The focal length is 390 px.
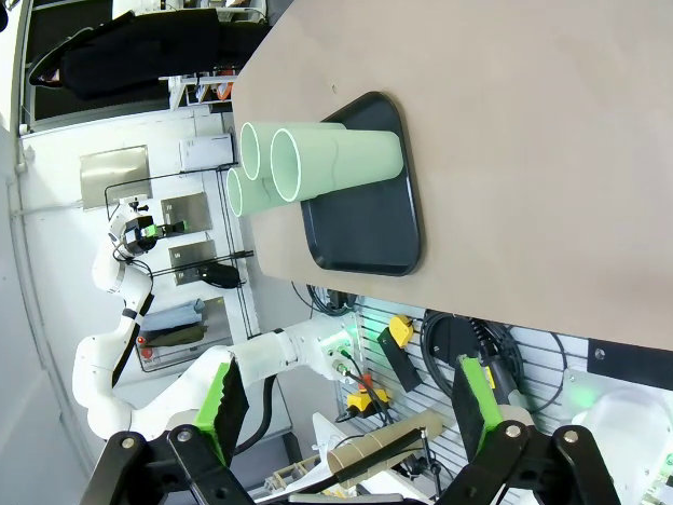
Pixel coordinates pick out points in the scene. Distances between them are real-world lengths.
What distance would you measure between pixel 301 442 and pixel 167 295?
2322 mm

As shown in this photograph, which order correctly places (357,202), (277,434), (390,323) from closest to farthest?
(357,202)
(390,323)
(277,434)

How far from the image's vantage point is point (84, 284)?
3.472 m

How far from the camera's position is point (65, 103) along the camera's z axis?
3.279 metres

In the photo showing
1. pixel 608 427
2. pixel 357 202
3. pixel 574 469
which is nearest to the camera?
pixel 574 469

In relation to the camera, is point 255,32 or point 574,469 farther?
point 255,32

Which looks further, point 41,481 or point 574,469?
point 41,481

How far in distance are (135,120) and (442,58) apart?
422.4 centimetres

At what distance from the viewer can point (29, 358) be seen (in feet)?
8.910

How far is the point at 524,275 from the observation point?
1.236 ft

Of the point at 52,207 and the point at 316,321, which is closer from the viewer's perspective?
the point at 316,321

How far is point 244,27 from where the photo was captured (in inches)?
87.72

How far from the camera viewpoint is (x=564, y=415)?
48.4 cm

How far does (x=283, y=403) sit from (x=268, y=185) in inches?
173.38

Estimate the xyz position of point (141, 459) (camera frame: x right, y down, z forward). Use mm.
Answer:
(-53, 56, 87)

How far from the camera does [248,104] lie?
99.0 cm

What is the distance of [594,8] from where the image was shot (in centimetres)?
23.6

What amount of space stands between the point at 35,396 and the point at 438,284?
146.05 inches

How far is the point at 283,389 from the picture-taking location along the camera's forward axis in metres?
4.419

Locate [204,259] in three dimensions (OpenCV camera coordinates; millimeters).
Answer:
(-1456, 73, 4154)

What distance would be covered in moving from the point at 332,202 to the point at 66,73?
6.899ft

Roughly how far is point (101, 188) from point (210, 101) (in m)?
1.484

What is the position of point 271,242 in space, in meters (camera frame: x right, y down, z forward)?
(-0.172, -0.027, 1.023)
